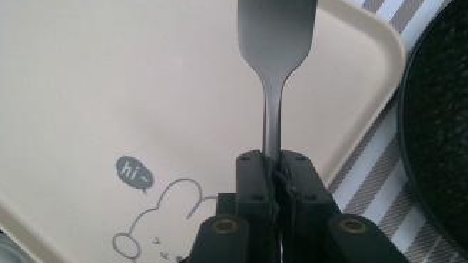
A person stands in front of the camera, facing it. Which of their hands, right or left, is nearer to the beige tray at (102, 86)?
right

Which way should the beige tray at (102, 86) slide to get closer to the centre of the photo, left or right?
right

